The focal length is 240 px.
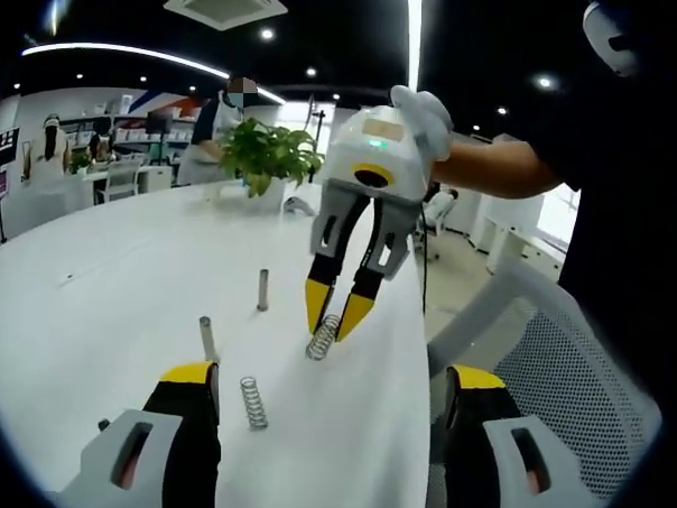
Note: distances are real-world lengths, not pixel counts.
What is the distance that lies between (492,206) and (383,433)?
15.791 feet

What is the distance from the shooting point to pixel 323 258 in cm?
19.4

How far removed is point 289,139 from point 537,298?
771 mm

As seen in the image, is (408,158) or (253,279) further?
(253,279)

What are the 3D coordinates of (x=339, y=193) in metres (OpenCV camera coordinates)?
(0.000, -0.050, 0.191)

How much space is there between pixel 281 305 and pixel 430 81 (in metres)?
4.274

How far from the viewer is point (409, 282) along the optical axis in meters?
0.467

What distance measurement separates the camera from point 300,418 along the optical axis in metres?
0.166

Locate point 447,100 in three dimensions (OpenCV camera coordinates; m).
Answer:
(2.002, -2.832, 3.348)

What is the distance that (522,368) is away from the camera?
0.528 feet

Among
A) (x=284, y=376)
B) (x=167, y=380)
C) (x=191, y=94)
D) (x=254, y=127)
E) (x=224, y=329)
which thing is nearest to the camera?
(x=167, y=380)

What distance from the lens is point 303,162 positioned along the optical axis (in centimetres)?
77.9

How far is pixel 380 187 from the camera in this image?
0.154 m

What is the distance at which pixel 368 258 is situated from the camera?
0.191m

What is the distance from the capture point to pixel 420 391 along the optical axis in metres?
0.212

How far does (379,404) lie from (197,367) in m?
0.177

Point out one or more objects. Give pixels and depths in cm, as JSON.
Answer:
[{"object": "potted plant", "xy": [270, 154], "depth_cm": 69.0}]

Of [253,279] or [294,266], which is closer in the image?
[253,279]
